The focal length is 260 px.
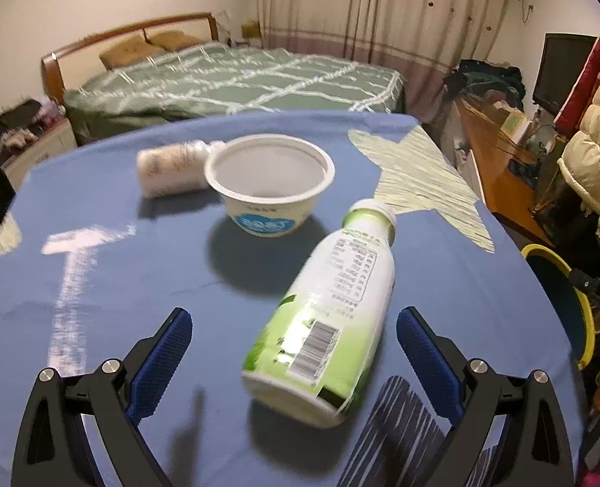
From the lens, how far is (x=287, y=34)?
7.667ft

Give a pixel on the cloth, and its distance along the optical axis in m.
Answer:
[416, 178], 0.280 m

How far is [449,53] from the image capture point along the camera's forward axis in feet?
5.868

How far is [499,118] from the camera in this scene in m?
1.218

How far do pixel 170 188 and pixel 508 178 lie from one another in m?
1.059

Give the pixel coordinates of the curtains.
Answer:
[378, 13]

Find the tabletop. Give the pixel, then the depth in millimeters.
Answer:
(82, 216), 196 millimeters

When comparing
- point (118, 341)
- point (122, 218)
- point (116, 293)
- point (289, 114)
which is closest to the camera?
point (118, 341)

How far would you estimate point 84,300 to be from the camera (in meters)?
0.144

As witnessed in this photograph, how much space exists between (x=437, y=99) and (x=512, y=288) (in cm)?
282.7

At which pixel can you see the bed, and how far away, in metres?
(230, 81), 1.073 metres

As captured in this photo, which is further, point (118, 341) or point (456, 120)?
point (456, 120)

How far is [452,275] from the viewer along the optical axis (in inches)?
7.60

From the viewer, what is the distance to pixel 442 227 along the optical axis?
0.754 feet

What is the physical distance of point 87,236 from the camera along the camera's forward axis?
0.182 m

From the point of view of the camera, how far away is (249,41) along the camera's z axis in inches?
99.42

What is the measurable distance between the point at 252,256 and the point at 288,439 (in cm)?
12.8

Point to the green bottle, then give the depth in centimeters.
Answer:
(327, 318), 10.3 centimeters

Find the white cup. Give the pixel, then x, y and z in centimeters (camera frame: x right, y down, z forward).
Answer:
[270, 187], at (-2.5, -4.9, 22.0)

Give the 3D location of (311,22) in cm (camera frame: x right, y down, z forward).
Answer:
(15.2, -249.9, 215.1)

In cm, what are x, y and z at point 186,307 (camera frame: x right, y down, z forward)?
(-7.4, 4.2, 15.6)

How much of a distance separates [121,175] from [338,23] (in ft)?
9.921

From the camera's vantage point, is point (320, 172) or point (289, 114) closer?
point (320, 172)
